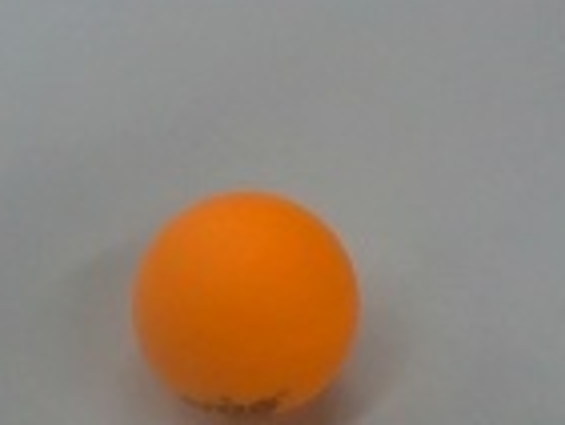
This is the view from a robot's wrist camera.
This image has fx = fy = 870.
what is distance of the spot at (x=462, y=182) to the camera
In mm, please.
211 mm.
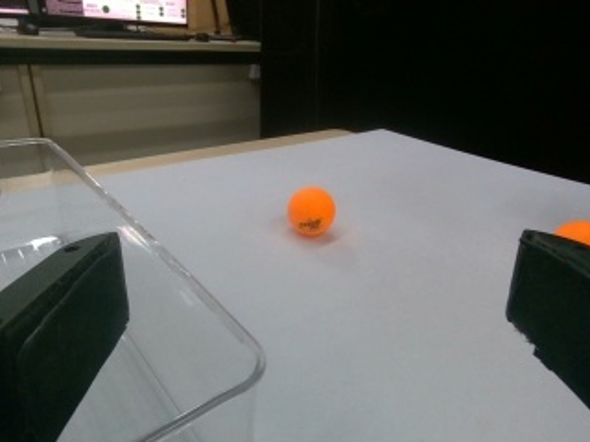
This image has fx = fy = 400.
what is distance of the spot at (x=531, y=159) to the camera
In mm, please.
915 mm.
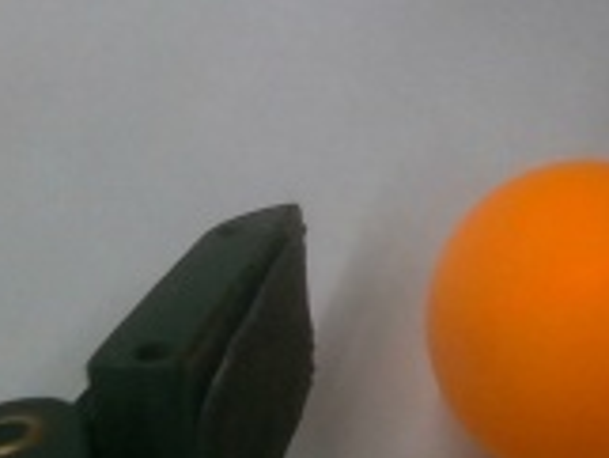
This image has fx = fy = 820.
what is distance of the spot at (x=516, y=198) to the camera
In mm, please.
96 mm.
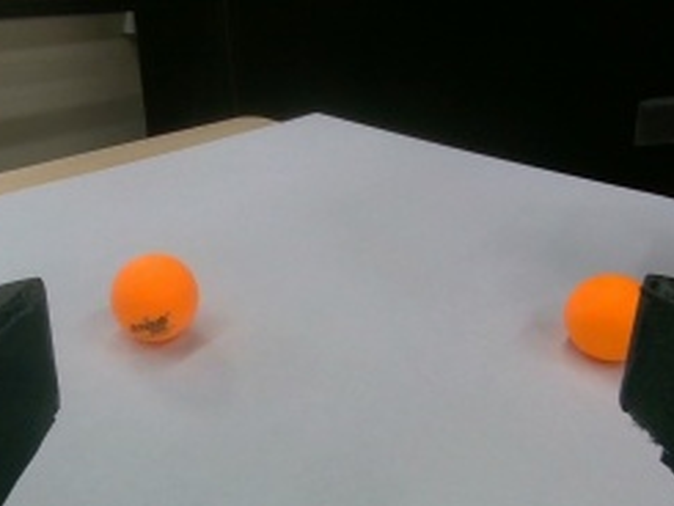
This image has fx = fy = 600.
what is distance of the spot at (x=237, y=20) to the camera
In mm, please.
1392 mm.
